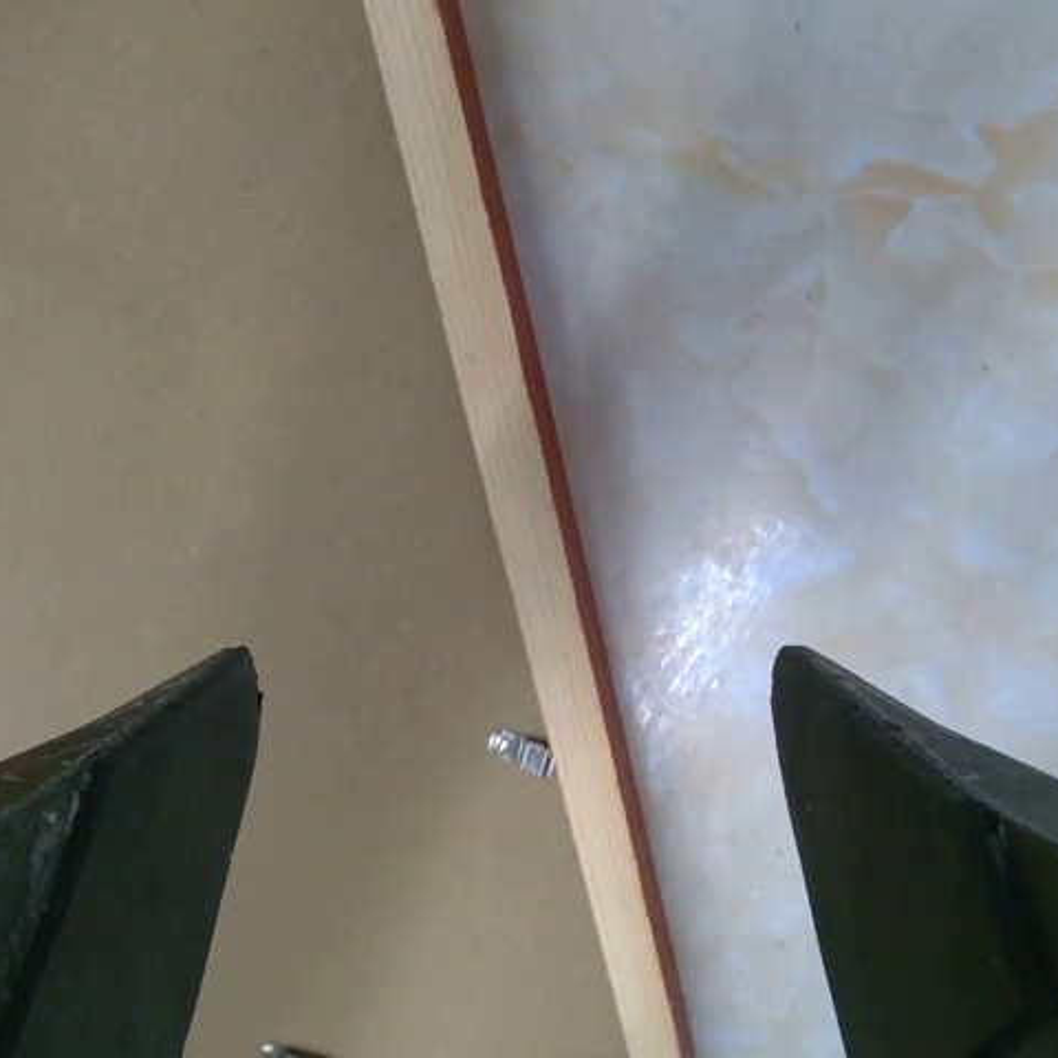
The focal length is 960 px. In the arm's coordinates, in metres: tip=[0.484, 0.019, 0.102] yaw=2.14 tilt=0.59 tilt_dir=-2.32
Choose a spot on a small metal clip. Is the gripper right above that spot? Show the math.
Small metal clip: at (514, 748)
Where the gripper would land: (569, 540)
Error right in the image ≈ -0.014 m
Error up in the image ≈ -0.061 m
Image right, in the arm's axes = (cos(yaw), sin(yaw)) = (cos(2.14), sin(2.14)) = (-0.539, 0.842)
Image up, in the arm's axes = (-sin(yaw), cos(yaw)) = (-0.842, -0.539)
Move = error right × image right + error up × image up = -0.014 × (-0.539, 0.842) + (-0.061) × (-0.842, -0.539) = (0.059, 0.021) m
New position = tip + move = (0.484, 0.019) + (0.059, 0.021) = (0.543, 0.040) m
Distance to move = √(0.059² + 0.021²) = 0.063 m
Lined up (within 0.02 m)? 0.063 ≥ 0.02, so no
